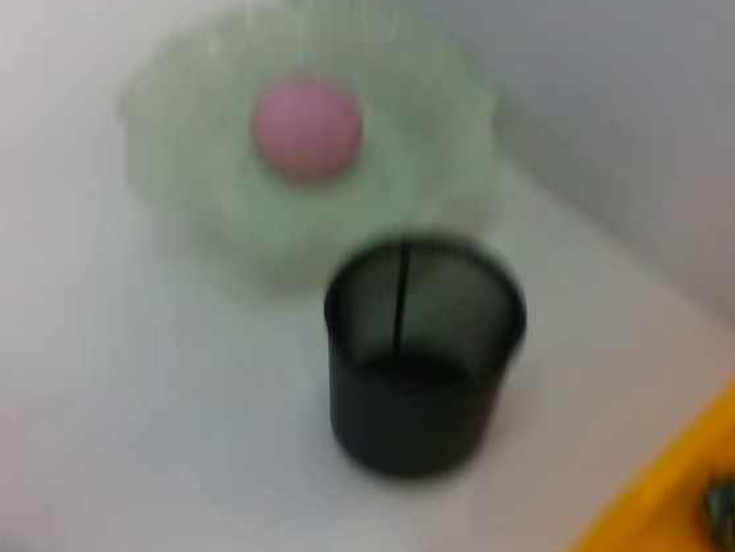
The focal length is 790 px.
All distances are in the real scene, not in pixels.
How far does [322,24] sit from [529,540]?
343 mm

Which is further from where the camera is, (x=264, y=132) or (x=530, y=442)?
(x=264, y=132)

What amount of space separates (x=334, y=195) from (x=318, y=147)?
0.029m

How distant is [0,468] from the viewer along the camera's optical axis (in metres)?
0.374

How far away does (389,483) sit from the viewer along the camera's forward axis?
1.230 ft

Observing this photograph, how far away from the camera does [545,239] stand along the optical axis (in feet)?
1.526

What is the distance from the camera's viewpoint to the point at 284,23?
52.0 centimetres

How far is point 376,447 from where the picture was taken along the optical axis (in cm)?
36.3

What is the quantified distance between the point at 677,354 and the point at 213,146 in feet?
0.960

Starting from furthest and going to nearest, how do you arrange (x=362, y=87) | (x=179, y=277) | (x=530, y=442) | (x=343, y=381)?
1. (x=362, y=87)
2. (x=179, y=277)
3. (x=530, y=442)
4. (x=343, y=381)

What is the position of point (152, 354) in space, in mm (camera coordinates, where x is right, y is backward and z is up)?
(-110, -412, -40)

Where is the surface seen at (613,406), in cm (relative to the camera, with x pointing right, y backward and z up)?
(12.5, -40.2, -6.7)

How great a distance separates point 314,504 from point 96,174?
242 millimetres

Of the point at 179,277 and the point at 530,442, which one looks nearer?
the point at 530,442

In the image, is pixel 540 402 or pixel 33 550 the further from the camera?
pixel 540 402

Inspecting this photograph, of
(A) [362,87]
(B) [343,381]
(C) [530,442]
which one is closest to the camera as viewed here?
(B) [343,381]

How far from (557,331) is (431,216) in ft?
0.308

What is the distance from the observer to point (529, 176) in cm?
49.5

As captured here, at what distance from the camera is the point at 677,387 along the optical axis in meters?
0.410

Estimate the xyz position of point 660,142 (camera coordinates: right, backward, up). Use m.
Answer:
(0.156, -0.423, 0.071)

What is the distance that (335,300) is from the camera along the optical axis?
1.111 feet

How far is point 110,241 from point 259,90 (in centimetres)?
13.8

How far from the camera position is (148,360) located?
1.344 feet
